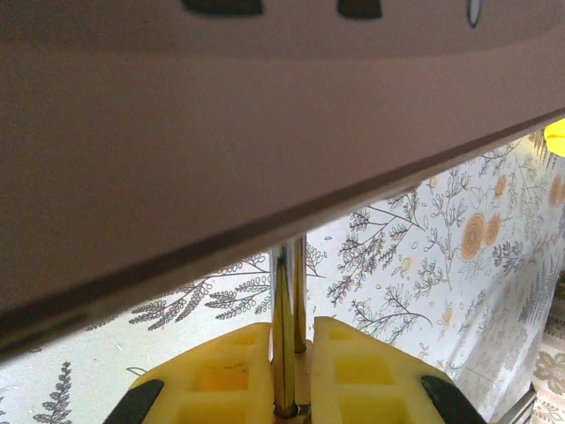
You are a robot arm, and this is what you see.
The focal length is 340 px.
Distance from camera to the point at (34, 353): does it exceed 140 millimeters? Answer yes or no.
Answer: no
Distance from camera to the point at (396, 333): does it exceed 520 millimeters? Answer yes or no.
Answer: no
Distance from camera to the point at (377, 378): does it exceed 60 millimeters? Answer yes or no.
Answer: yes
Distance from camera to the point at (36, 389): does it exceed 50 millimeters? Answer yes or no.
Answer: yes
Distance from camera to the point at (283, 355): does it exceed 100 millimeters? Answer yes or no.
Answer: no
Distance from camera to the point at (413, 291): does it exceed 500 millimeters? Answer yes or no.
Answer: no
